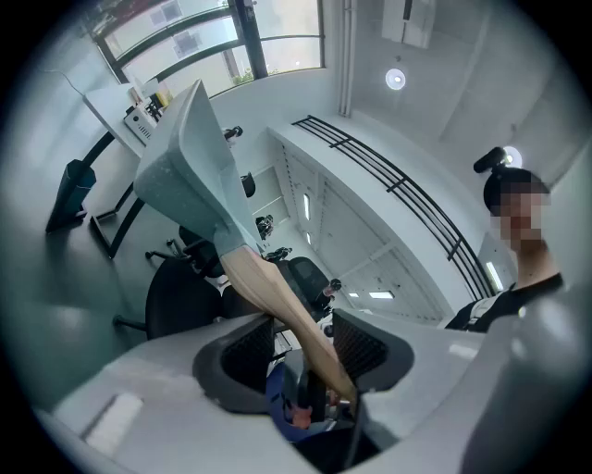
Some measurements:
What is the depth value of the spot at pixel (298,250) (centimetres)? Maybe 658.1 centimetres.
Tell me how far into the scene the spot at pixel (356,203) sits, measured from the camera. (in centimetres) Around 220.0 centimetres.
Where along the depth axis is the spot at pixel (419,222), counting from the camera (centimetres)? 183.0 centimetres, roughly.
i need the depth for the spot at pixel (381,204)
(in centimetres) The depth is 199.8 centimetres.
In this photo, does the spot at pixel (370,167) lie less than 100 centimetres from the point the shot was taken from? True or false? false
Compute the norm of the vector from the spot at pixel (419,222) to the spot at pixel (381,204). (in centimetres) 71.3 centimetres or so.
